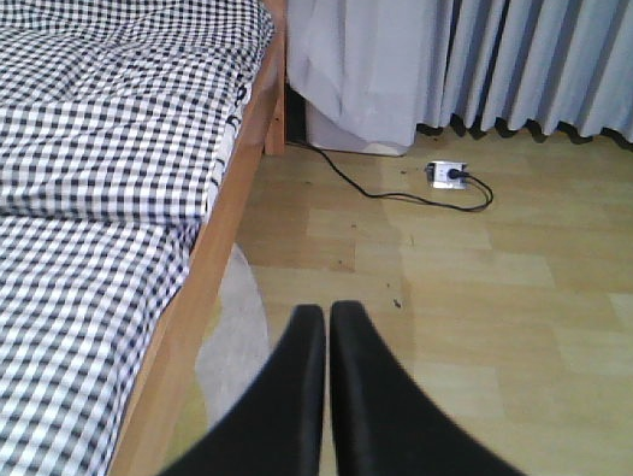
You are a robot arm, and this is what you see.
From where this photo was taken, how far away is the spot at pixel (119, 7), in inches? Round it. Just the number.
54

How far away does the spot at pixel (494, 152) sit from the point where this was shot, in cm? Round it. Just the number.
202

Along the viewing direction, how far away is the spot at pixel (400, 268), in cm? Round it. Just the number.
154

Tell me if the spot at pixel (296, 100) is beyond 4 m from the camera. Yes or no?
No.

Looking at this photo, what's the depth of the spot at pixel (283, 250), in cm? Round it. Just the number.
158

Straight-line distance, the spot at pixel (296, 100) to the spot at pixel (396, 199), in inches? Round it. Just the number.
19

